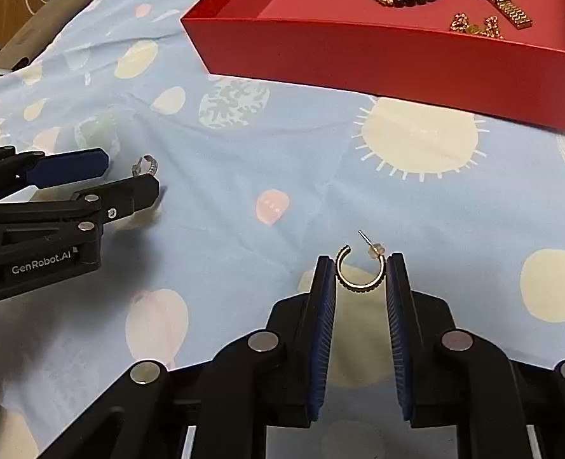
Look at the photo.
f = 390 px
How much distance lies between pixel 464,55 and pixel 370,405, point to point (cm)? 15.3 centimetres
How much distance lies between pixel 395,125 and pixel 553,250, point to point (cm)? 10.1 centimetres
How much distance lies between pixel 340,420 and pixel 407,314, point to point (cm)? 7.2 centimetres
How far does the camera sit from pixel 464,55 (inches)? 5.8 inches
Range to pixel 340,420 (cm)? 13.8 centimetres
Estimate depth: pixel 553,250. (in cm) 13.7 centimetres
